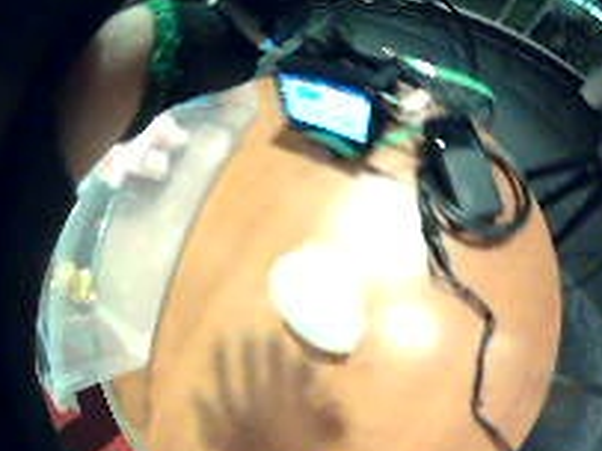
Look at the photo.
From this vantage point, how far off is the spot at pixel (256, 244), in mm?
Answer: It's about 295 millimetres away.
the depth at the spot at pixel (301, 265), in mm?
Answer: 207 millimetres.
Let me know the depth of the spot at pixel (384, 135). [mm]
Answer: The spot at pixel (384, 135) sits about 313 millimetres away.
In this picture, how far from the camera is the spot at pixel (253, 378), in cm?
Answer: About 24.1 centimetres from the camera.
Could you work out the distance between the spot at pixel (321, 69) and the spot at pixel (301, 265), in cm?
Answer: Approximately 19.7 centimetres.
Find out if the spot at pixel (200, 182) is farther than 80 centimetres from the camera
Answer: nope
